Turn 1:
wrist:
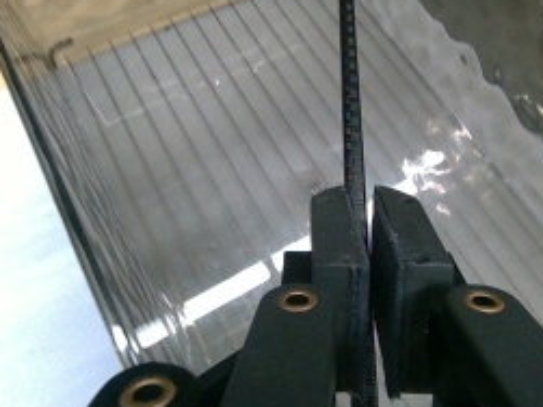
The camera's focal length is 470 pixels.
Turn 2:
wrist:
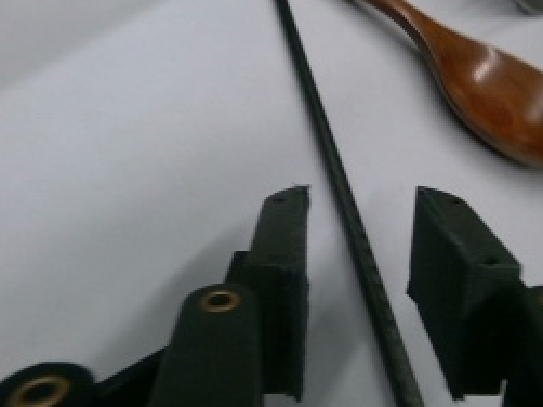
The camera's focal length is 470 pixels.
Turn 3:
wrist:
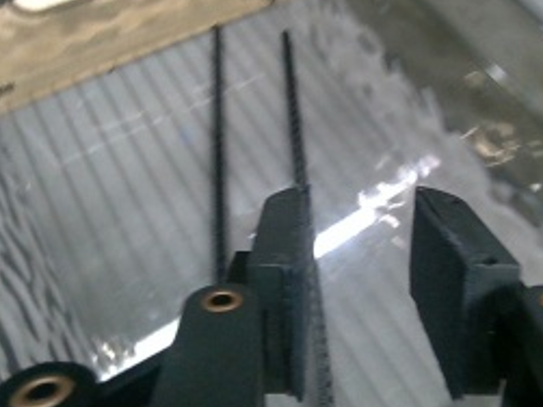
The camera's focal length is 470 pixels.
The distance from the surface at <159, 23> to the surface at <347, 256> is 5.8 inches.
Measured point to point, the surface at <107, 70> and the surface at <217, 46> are 2.1 inches apart.
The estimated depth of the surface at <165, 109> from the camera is 8.8 inches.
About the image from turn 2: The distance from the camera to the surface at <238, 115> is 6.0 inches.
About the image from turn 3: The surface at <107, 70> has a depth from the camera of 9.2 inches.
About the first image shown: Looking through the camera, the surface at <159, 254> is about 7.5 inches away.
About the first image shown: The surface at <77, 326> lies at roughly 7.1 inches from the camera.
